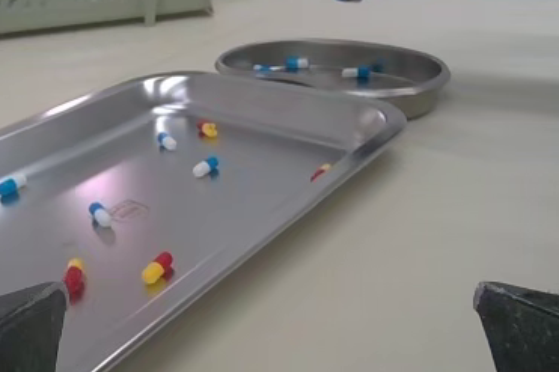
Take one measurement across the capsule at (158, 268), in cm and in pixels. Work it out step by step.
True size: about 1.7 cm
Edges: (144, 283), (171, 256)
Size in pixels = sqrt((171 - 144)^2 + (283 - 256)^2) = 38 px
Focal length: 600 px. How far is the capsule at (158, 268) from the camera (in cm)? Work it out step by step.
Distance from the camera = focal length * true size / size in pixels = 600 * 1.7 / 38 = 26.8 cm
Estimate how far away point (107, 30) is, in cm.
72.1
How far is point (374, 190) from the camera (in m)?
0.308
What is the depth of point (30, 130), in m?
0.363
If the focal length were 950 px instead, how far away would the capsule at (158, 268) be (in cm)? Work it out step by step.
Distance from the camera = focal length * true size / size in pixels = 950 * 1.7 / 38 = 42.5 cm
